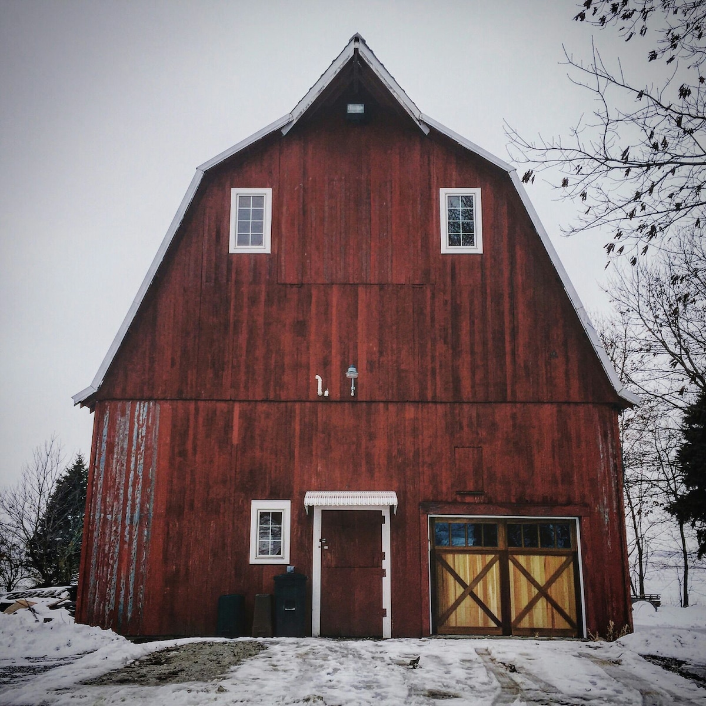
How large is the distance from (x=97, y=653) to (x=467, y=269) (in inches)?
305

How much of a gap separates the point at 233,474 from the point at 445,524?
3415 mm

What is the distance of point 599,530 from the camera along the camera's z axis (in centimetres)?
1033

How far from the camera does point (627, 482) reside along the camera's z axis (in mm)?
18781

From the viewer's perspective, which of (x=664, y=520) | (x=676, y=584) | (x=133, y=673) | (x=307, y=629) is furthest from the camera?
(x=676, y=584)

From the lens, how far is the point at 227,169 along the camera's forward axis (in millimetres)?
11375

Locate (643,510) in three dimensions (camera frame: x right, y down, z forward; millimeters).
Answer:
(8445, 4585, 19406)

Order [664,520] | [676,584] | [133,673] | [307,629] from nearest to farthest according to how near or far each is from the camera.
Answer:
[133,673] → [307,629] → [664,520] → [676,584]

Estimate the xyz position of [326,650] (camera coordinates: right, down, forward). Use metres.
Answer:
(-0.34, 3.86, 8.66)

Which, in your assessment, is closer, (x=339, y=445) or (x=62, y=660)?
(x=62, y=660)

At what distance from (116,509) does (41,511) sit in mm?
18002

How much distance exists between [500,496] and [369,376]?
2.78 metres

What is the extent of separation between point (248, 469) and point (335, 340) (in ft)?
8.10

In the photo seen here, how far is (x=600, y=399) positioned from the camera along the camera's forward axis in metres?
10.6

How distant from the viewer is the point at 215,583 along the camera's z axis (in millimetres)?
10117

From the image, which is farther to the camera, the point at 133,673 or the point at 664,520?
the point at 664,520

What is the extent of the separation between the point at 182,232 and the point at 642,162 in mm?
7907

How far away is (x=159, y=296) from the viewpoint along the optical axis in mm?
11023

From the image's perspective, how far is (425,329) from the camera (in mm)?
10914

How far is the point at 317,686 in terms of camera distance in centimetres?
698

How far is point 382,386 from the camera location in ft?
35.2

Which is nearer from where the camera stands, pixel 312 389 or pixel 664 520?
pixel 312 389

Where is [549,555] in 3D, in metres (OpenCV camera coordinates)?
(3.05, 3.14, 10.37)
